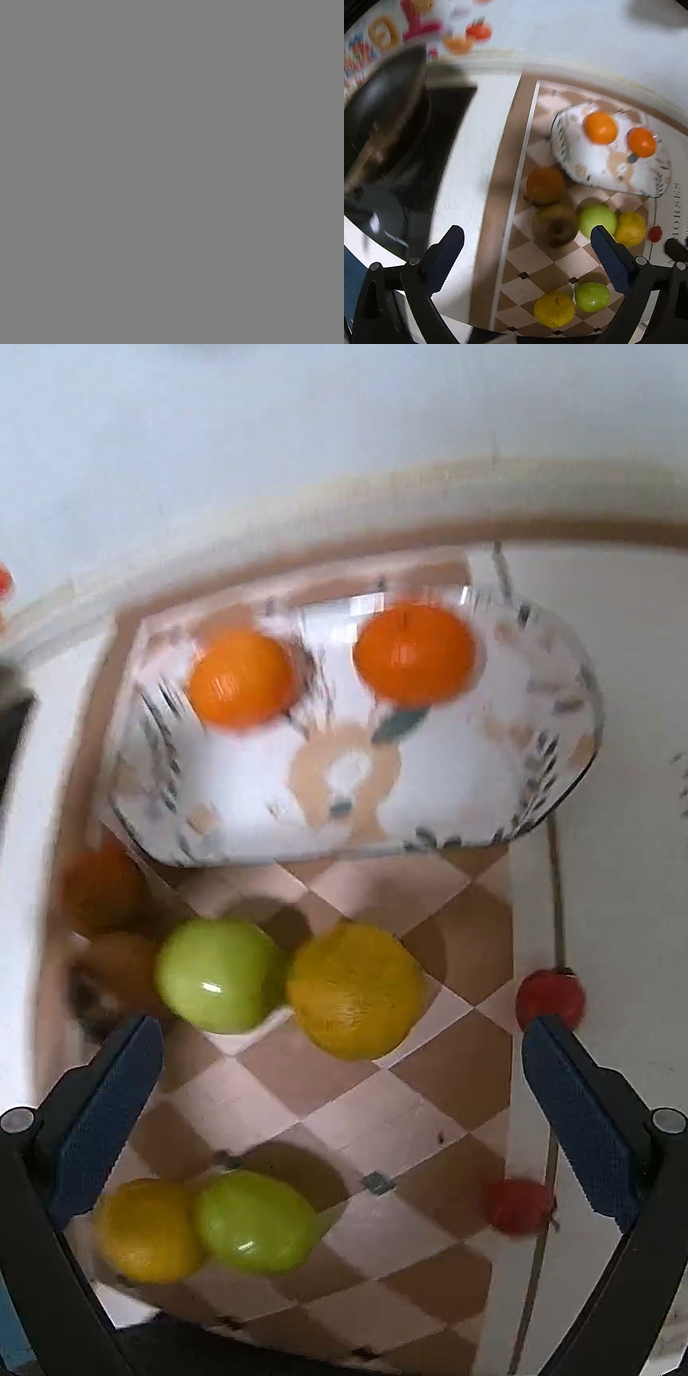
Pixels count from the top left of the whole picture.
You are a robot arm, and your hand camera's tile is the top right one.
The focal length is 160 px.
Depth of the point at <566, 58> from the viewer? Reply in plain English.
28.9 cm, roughly.

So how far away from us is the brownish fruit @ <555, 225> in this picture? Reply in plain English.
Close to 19.3 cm.

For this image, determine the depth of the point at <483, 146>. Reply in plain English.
Close to 29.0 cm.

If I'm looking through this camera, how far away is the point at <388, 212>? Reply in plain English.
It's about 25.6 cm away.

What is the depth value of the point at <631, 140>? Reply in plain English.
Maybe 24.6 cm.

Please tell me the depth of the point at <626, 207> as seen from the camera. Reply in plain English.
Roughly 24.2 cm from the viewpoint.

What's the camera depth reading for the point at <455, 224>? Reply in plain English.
Around 25.1 cm.

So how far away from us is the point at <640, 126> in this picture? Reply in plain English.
About 26.3 cm from the camera.

